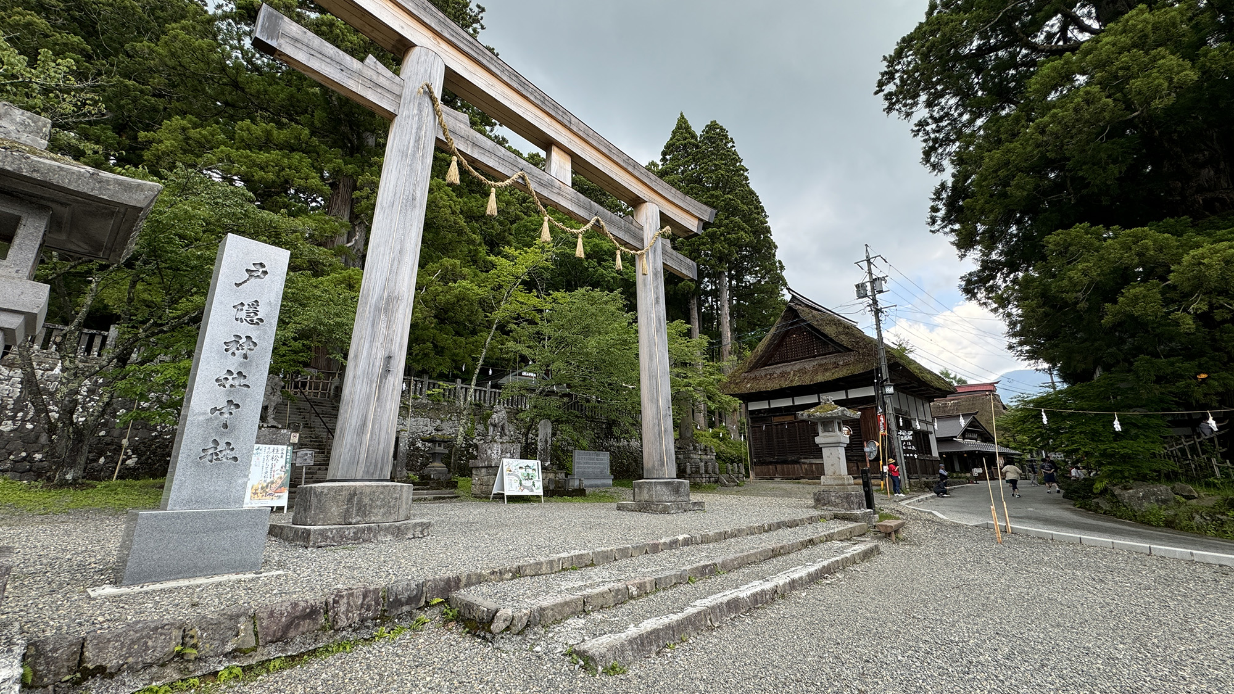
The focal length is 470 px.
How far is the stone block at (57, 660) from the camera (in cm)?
161.4
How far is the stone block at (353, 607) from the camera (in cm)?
229.1
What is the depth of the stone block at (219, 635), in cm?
191.9
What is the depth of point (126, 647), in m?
1.745
